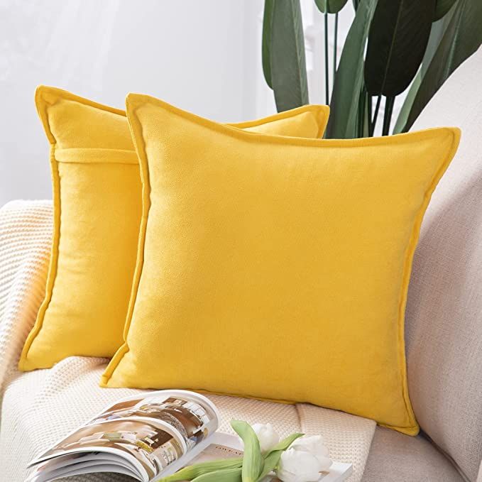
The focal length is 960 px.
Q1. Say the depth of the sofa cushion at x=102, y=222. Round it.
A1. roughly 160 cm

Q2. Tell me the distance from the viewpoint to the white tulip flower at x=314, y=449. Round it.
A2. roughly 117 cm

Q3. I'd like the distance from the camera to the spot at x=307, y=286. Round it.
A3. roughly 140 cm

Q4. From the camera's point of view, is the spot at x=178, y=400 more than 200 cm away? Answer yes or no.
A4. no

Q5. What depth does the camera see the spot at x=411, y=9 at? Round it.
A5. roughly 181 cm

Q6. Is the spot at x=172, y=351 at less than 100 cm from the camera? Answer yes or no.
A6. no

